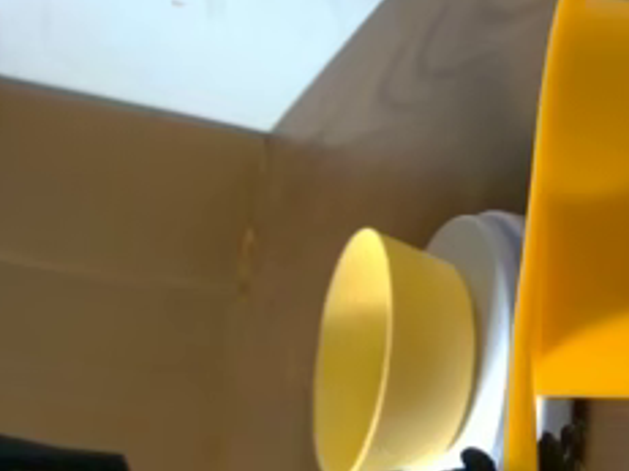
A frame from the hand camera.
The spot at pixel (273, 268) vs the spot at pixel (488, 243): is the first one farther from the camera?
Yes.

The spot at pixel (156, 387) — depth in mm?
1174 mm.

Depth reading at the spot at pixel (270, 251) in mm?
1083 mm.

In this picture, how far from the camera is the spot at pixel (341, 246) in mm?
786 mm.

Let me know the depth of the spot at pixel (25, 309). Answer in mm.
1154 mm.

How much distance separates the camera from the spot at pixel (6, 415) in mm?
1132 mm.

